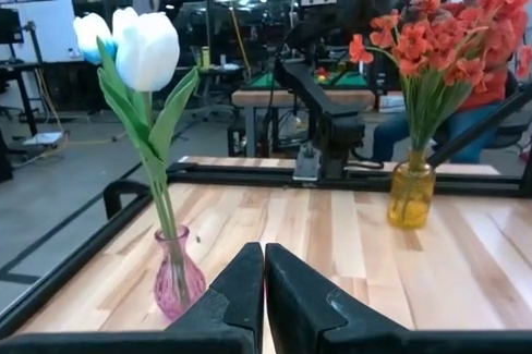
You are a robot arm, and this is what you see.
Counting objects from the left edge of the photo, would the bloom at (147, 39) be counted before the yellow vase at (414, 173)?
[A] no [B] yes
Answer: B
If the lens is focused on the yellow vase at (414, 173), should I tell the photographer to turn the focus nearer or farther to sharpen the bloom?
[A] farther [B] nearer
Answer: B
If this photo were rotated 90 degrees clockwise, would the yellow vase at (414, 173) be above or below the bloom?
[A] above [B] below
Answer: B
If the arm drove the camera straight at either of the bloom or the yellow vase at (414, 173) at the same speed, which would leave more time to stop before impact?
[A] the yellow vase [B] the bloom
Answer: A
